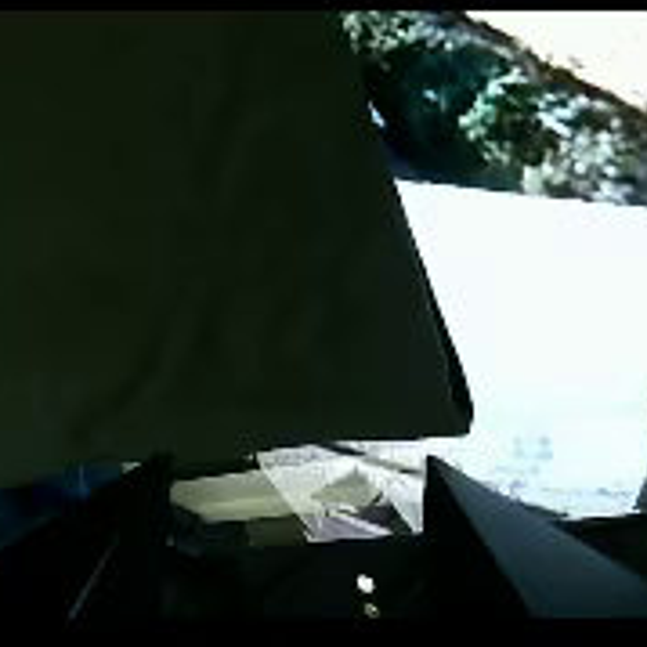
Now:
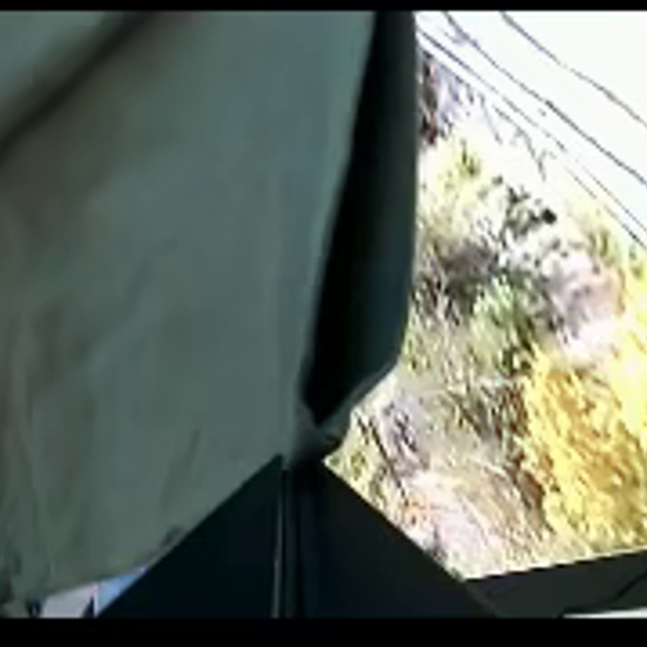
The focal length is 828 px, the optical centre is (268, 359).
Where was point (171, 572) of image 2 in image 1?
on the gripper
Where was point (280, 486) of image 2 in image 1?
on the gripper
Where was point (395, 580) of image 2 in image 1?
on the gripper
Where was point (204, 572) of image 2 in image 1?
on the gripper
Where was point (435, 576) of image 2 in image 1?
on the gripper
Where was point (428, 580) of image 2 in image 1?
on the gripper
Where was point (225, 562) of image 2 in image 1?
on the gripper
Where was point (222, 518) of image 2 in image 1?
on the gripper
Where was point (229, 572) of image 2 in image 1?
on the gripper
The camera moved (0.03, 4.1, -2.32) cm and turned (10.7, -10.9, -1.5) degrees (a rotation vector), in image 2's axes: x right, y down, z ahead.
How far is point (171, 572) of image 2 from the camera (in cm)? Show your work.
In image 1: it moves with the camera, so can't triangulate
Depth by eye ≈ 11.2 cm
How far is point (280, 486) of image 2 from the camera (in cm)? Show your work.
In image 1: it moves with the camera, so can't triangulate
Depth by eye ≈ 14.4 cm
